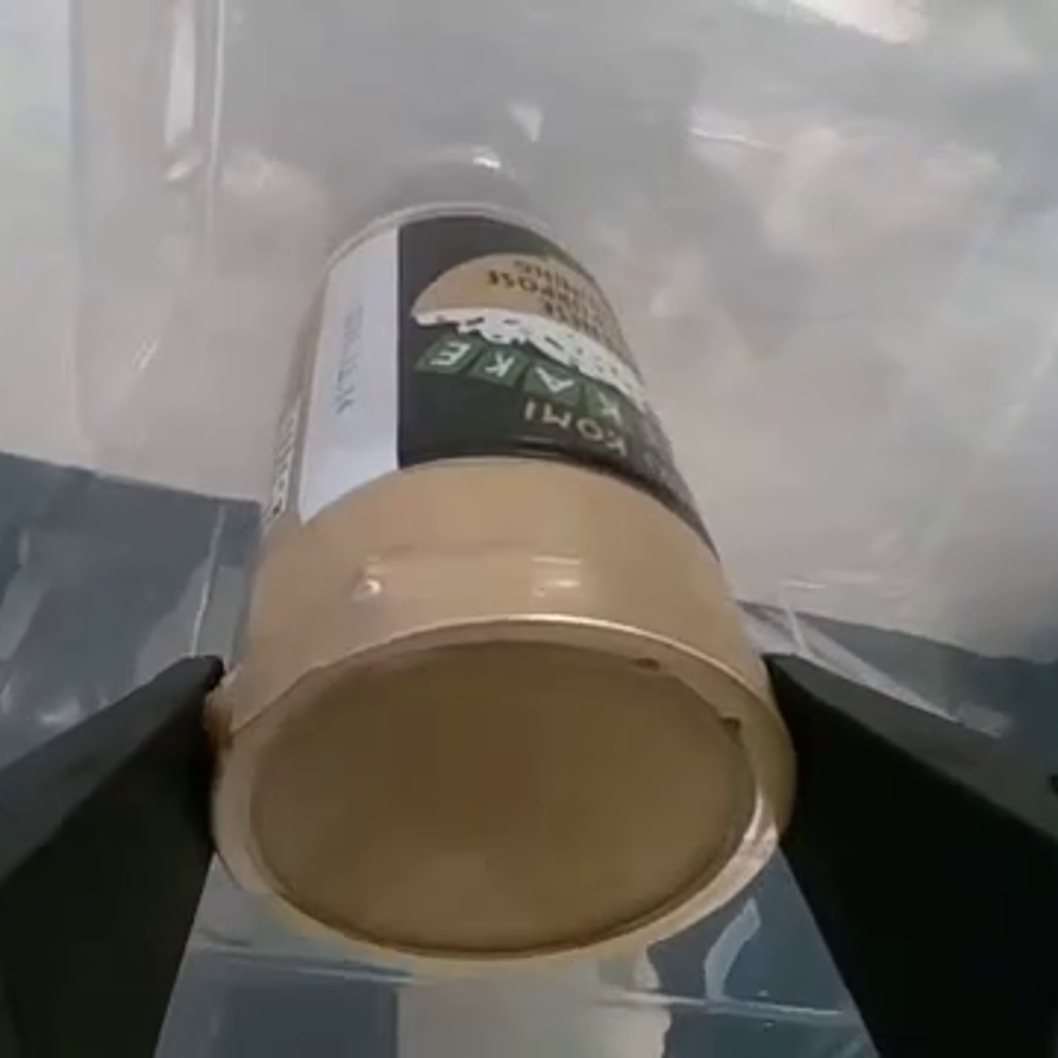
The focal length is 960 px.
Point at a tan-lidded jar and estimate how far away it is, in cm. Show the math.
Pixel: (504, 783)
Edges: (264, 540), (755, 662)
Size in the image = sqrt((755 - 264)^2 + (662 - 540)^2) = 506 px
Real size ≈ 5.4 cm
Distance = focal length * real size / size in the image = 960 * 5.4 / 506 = 10.2 cm
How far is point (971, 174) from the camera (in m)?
0.19
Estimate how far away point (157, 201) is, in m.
0.19
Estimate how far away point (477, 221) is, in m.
0.16
